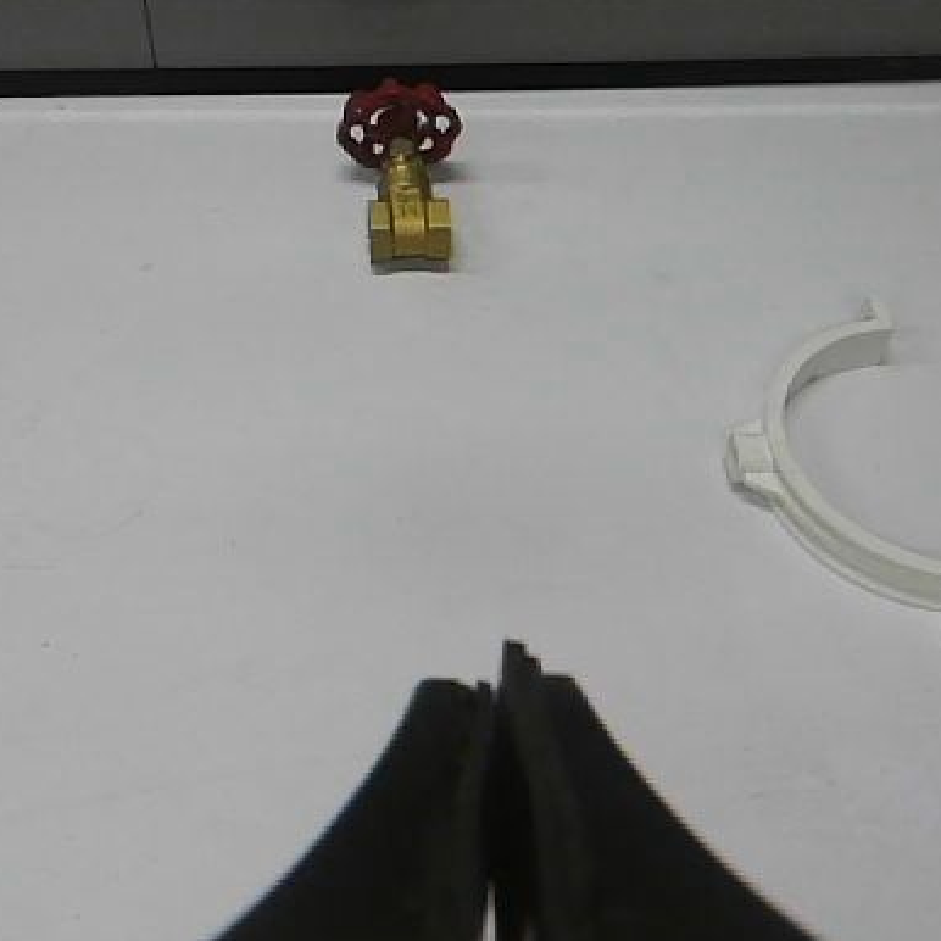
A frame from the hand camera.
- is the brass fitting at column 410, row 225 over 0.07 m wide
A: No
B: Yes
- A: No
